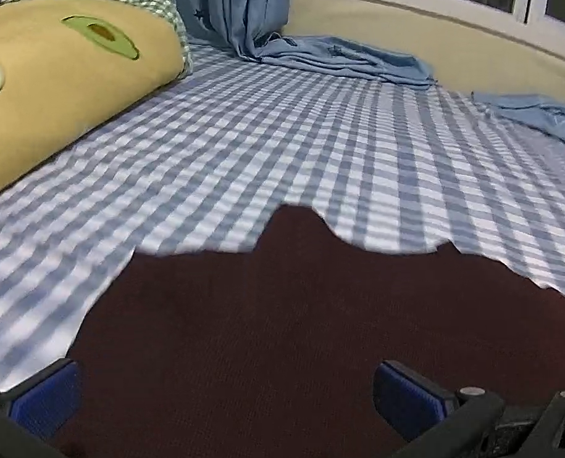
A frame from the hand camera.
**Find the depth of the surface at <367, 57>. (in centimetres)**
126 centimetres from the camera.

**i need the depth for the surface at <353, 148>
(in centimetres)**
Depth: 67 centimetres.

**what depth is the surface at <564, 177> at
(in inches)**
Somewhere near 31 inches.

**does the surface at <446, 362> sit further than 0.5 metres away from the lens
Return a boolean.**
false

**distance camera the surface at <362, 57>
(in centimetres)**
Roughly 126 centimetres.

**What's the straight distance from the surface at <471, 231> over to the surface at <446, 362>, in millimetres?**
248 millimetres

